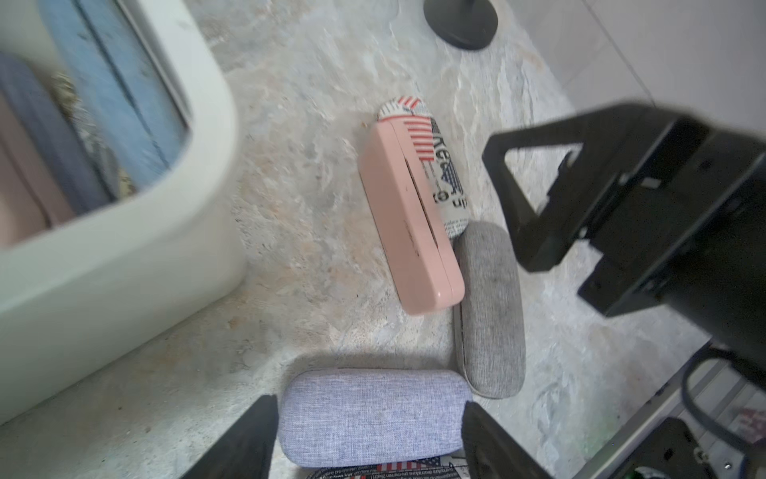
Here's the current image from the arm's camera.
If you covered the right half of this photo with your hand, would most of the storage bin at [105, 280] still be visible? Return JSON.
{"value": "yes"}
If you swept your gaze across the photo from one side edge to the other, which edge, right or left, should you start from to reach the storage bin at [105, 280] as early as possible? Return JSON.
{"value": "left"}
